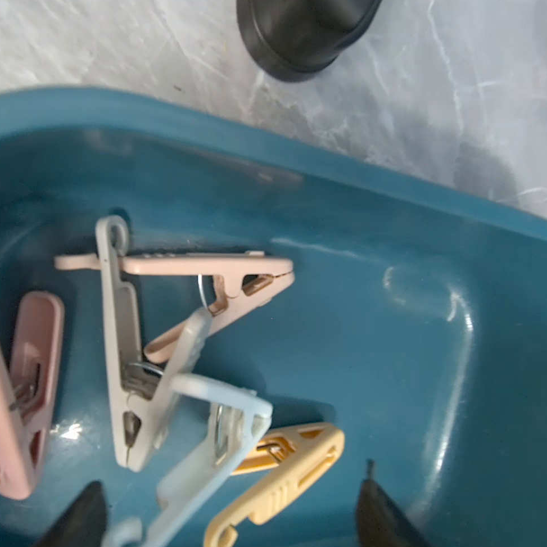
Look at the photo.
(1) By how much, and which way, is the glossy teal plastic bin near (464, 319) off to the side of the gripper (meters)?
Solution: right by 0.115
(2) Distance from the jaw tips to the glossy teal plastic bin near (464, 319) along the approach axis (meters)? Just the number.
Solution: 0.101
